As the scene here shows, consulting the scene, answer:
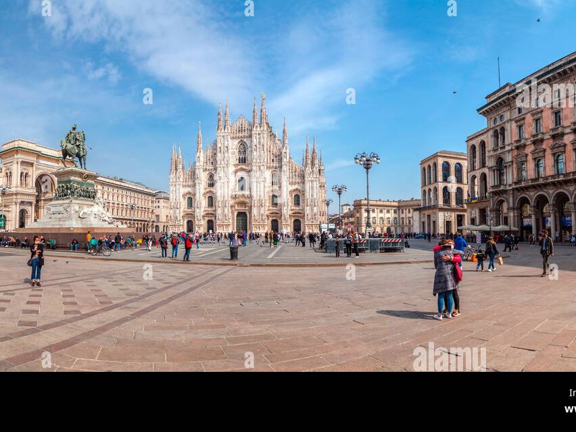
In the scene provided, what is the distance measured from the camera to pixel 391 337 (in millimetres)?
4887

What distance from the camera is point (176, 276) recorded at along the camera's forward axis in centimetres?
1135

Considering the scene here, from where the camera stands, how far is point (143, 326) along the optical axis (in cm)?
513

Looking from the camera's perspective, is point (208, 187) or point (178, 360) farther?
point (208, 187)

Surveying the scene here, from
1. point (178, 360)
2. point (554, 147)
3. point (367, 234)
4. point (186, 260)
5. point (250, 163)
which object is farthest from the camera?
point (250, 163)

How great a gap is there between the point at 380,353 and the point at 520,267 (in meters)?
13.7

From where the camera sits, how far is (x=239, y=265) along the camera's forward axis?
49.9 ft

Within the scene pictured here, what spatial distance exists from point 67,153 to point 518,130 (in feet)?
150

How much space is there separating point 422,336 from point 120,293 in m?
6.64

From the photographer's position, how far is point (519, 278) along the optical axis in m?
11.7

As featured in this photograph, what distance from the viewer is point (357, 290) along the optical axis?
894 centimetres

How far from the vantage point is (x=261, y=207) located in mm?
61300

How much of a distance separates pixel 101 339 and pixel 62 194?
1048 inches

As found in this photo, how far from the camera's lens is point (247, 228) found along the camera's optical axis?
62.9m

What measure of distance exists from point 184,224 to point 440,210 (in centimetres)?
4927

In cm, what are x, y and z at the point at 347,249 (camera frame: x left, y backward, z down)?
(-326, -2004, 189)

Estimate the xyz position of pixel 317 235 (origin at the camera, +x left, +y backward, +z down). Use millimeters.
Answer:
(-4030, -52005, 2930)

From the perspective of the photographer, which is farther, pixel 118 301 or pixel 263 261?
pixel 263 261

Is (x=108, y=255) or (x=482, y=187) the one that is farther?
(x=482, y=187)

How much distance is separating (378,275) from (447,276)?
6394 millimetres

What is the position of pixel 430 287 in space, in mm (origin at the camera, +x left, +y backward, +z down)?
(-3673, -9506, 1884)

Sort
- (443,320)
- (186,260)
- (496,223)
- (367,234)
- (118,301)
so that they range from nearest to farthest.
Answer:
(443,320) < (118,301) < (186,260) < (367,234) < (496,223)

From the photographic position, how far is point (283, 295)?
8060 millimetres
